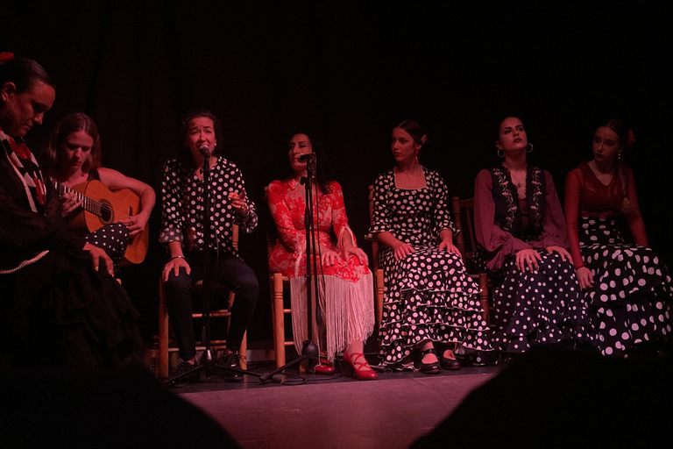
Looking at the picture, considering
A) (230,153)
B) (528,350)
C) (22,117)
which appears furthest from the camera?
(230,153)

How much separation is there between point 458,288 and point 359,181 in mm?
1182

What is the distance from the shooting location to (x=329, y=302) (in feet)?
10.7

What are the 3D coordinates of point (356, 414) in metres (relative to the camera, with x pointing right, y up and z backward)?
(0.07, -0.69, -2.10)

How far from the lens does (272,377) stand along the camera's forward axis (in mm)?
2885

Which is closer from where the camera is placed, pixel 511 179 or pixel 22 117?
pixel 22 117

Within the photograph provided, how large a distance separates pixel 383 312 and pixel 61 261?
5.98 feet

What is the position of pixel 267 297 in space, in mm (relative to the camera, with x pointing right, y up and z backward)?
(-461, -491, -3877)

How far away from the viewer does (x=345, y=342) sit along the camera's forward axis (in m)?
3.22

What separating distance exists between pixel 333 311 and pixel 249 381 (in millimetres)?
617

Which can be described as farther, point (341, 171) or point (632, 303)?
point (341, 171)

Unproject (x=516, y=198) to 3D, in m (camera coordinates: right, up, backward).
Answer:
(1.11, 0.16, -3.57)

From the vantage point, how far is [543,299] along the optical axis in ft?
10.5

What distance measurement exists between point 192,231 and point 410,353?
1.42 metres

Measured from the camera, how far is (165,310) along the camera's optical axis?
126 inches

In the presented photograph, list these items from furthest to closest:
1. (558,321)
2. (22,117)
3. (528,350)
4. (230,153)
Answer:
(230,153) → (558,321) → (22,117) → (528,350)

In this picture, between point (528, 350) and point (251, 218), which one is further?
point (251, 218)

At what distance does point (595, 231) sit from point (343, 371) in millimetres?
1789

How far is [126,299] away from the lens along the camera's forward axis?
7.87 ft

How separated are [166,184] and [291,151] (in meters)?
0.80

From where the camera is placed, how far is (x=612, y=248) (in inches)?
133

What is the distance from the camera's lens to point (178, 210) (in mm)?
3344

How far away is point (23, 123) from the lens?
2.34m
